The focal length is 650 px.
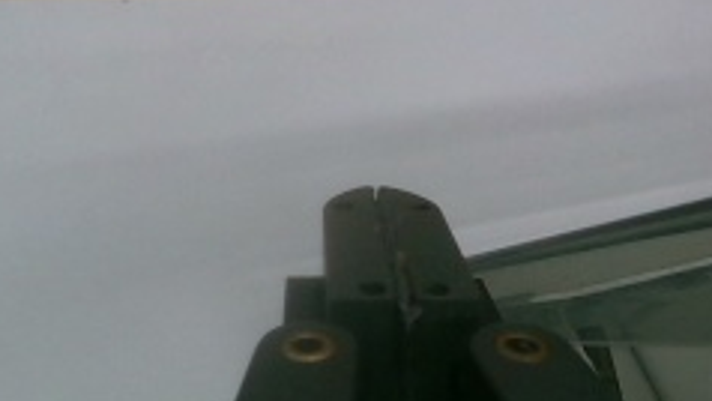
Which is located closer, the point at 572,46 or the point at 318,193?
the point at 318,193

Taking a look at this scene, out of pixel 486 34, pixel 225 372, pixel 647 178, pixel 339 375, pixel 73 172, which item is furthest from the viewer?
pixel 486 34

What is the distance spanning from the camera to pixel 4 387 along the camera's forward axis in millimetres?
158

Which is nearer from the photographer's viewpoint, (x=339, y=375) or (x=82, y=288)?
(x=339, y=375)

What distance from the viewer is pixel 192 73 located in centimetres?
22.7

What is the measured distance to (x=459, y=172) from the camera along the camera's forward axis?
0.762ft

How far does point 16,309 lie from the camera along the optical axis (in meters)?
0.17

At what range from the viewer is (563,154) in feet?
0.81

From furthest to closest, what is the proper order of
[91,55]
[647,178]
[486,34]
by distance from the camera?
[486,34] → [647,178] → [91,55]

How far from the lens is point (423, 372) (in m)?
0.08

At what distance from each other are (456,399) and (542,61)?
22.2 cm

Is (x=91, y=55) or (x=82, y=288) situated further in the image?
(x=91, y=55)

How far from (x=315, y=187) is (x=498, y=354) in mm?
148

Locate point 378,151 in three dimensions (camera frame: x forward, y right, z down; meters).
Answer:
(0.229, 0.007, -0.017)

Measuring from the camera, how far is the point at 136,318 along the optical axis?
6.94 inches

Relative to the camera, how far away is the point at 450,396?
3.09 inches

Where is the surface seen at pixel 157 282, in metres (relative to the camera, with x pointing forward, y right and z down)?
(0.183, -0.057, 0.024)

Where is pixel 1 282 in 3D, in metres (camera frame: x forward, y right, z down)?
(0.172, -0.098, 0.023)

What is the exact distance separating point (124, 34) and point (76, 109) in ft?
0.12

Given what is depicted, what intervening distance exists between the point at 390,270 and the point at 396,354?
0.042 ft

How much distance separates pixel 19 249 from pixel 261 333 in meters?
0.07

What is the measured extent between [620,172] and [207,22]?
6.51 inches

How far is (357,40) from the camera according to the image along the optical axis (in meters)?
0.26
